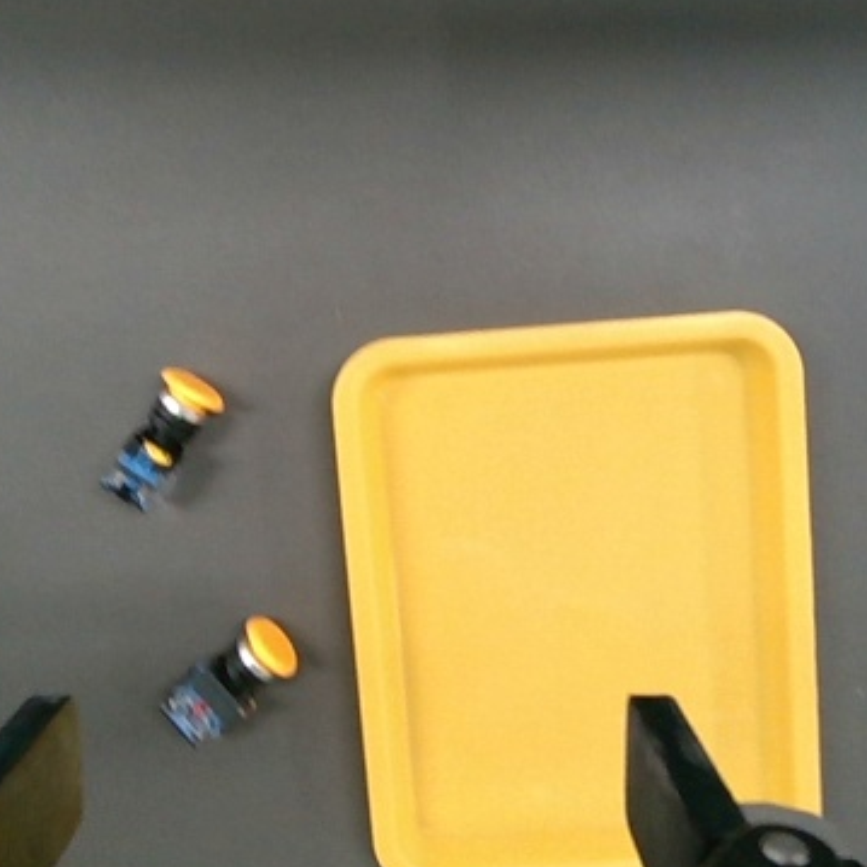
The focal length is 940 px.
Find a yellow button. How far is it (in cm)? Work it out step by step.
Location: (269, 638)
Edges: (246, 622), (296, 672)
Apparent span = √((296 - 246)² + (672 - 622)²) = 71 px
True span ≈ 4.1 cm
Distance from the camera = focal length × true span / apparent span = 940 × 4.1 / 71 = 54.3 cm
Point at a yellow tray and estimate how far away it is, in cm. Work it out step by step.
Location: (573, 498)
Edges: (354, 622), (809, 588)
Apparent span = √((809 - 354)² + (622 - 588)²) = 456 px
True span ≈ 26.5 cm
Distance from the camera = focal length × true span / apparent span = 940 × 26.5 / 456 = 54.6 cm
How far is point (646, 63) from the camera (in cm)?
53.8
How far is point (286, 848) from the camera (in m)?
0.581
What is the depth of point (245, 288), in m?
0.554
